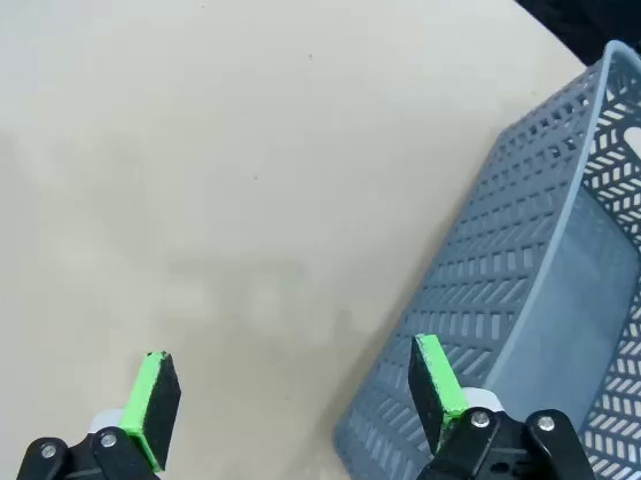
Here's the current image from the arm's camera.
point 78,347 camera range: 0.22 m
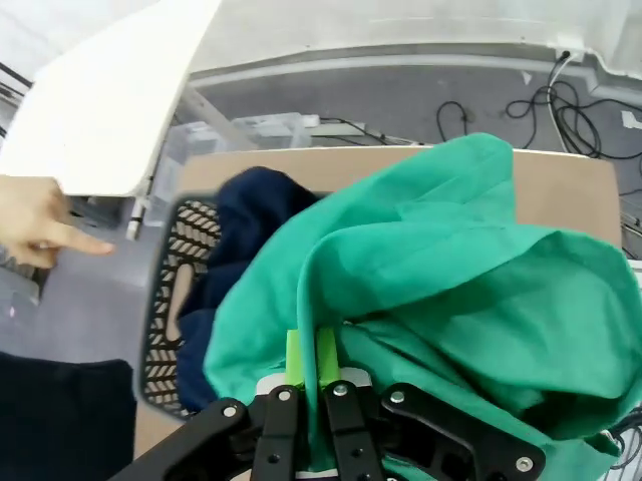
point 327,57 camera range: 1.60 m
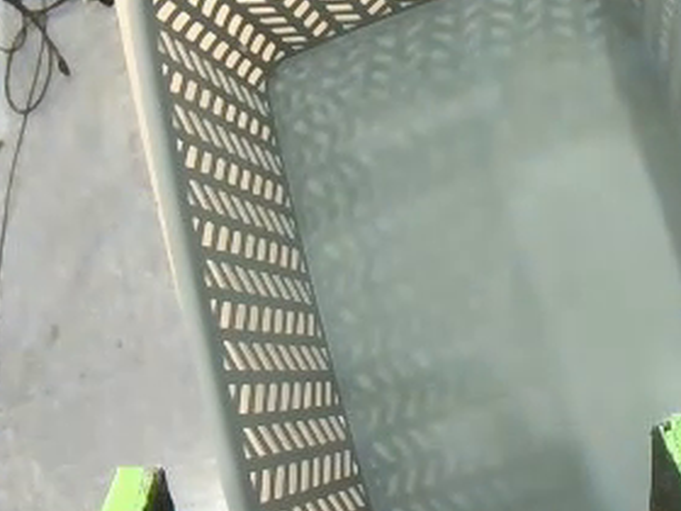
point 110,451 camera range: 1.50 m
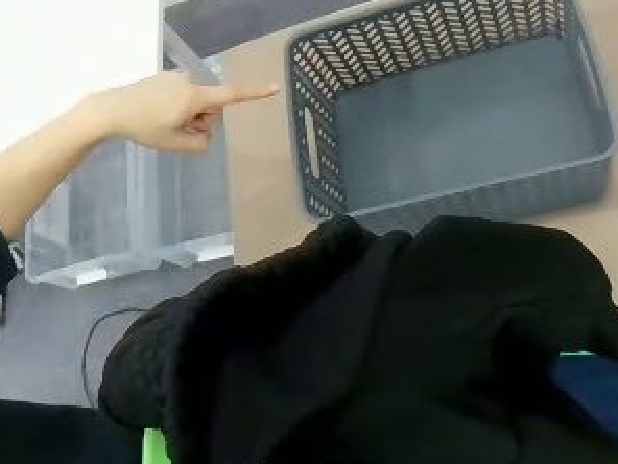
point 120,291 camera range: 2.02 m
